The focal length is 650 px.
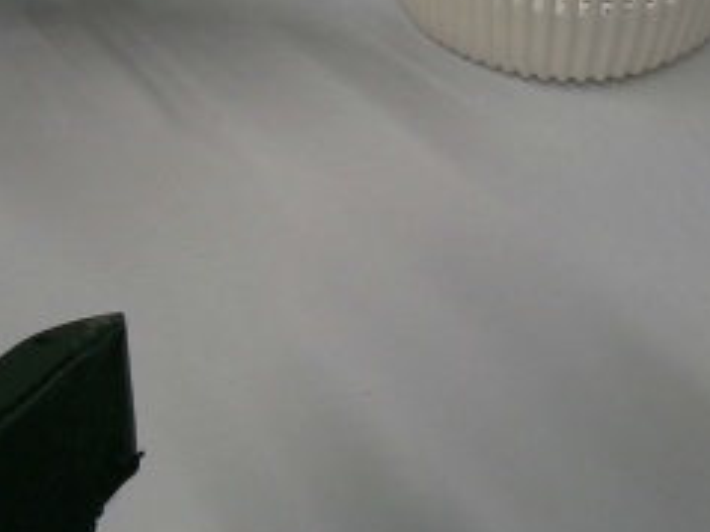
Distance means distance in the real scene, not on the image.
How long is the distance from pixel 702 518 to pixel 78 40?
324 mm

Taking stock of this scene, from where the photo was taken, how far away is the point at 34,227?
0.243 m

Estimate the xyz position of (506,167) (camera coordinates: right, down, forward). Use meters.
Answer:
(0.054, -0.035, 0.227)

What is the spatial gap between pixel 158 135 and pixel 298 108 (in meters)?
0.058

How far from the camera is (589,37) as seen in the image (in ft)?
0.753

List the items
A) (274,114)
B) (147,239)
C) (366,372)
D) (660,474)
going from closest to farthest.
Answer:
1. (660,474)
2. (366,372)
3. (147,239)
4. (274,114)

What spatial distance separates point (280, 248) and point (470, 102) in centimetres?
9.6

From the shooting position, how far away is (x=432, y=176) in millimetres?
229

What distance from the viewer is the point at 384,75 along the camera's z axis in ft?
0.883

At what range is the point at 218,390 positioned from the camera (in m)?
0.188

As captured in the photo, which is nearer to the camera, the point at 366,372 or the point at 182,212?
the point at 366,372

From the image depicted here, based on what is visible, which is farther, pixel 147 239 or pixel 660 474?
pixel 147 239

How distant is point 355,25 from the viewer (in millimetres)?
296

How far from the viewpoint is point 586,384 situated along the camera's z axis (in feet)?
0.564

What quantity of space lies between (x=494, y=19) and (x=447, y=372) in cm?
13.9

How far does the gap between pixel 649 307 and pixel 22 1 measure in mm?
348

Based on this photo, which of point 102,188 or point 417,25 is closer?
point 102,188

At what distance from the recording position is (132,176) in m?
0.252

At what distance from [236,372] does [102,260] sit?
0.072 meters

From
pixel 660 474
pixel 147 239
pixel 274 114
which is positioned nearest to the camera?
pixel 660 474

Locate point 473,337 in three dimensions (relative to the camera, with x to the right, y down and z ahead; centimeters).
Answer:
(3.5, 2.1, 18.6)

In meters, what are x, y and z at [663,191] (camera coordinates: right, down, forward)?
(0.103, -0.025, 0.210)

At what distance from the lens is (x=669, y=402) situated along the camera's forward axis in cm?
16.5
